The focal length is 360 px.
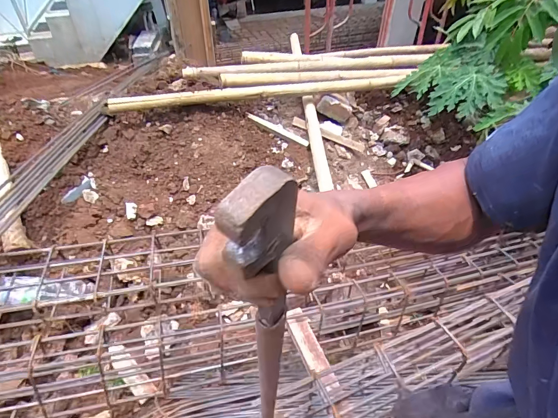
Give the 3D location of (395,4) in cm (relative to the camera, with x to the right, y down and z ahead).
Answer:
(79.2, -138.7, 238.9)

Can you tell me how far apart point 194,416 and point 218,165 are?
942mm

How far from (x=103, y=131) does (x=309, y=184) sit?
3.113 feet

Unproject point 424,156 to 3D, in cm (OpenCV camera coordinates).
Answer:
(73.8, -26.7, 182.3)

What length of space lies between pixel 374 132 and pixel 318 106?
1.098ft

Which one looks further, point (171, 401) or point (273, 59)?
point (273, 59)

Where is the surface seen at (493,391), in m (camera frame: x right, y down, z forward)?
(0.284, 0.243, 0.491)

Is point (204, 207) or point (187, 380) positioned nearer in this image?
point (187, 380)

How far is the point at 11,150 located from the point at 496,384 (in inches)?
66.01

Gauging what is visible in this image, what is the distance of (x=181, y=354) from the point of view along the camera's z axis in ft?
3.62

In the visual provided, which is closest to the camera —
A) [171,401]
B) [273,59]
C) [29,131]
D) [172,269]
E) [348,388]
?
[348,388]

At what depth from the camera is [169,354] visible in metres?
1.09

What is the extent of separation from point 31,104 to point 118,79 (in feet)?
2.60

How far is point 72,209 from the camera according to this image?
1388 millimetres

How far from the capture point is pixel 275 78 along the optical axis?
5.627 ft

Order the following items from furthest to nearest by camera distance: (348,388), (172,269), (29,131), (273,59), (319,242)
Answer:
(273,59), (29,131), (172,269), (348,388), (319,242)

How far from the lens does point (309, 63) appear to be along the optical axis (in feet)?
5.92

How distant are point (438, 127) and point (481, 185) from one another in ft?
5.57

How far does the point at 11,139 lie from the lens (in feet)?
4.63

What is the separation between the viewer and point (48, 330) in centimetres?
114.9

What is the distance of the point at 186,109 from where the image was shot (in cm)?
157.3

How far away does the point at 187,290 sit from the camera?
1322mm

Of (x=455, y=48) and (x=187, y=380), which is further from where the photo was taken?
(x=455, y=48)
